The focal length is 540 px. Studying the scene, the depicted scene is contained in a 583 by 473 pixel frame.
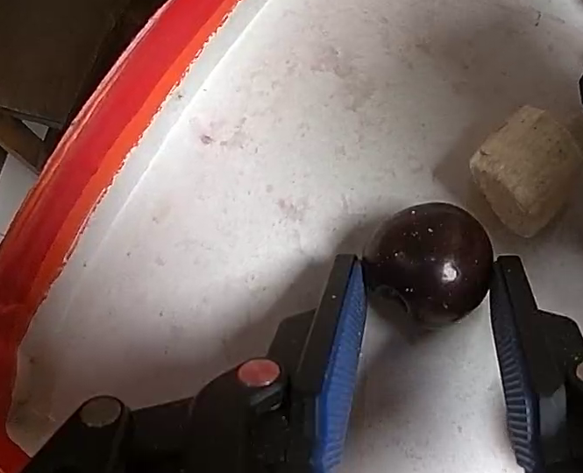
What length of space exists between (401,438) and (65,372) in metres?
0.09

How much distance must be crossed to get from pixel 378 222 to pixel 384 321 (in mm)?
25

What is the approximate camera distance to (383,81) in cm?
14.4

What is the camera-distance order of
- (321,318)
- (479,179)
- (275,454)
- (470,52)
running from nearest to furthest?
(275,454)
(321,318)
(479,179)
(470,52)

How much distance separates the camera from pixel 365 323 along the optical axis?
0.430 feet

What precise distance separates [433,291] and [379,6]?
91mm

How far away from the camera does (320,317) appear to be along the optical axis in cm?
10.1

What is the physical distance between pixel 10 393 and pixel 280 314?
0.07 m

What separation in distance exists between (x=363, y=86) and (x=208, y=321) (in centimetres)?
7.5

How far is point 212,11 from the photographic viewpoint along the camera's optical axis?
13.0 cm

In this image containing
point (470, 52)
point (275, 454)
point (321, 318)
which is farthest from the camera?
point (470, 52)

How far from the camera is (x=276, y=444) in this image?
7.7cm

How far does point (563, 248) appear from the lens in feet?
0.44

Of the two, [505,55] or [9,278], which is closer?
[9,278]

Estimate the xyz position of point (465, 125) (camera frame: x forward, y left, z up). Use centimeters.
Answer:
(14.2, -4.8, 3.0)

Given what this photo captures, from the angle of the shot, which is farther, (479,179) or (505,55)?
(505,55)

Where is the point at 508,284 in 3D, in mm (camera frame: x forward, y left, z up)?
(102, -43, -11)

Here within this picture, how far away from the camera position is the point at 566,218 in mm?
137

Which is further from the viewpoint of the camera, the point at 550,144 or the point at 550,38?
the point at 550,38

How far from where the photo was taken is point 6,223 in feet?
3.03

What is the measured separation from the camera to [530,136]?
0.389 ft

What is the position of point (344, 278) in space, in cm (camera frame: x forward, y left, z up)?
(11.2, -1.1, -0.9)

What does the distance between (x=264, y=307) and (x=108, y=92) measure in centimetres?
6.1
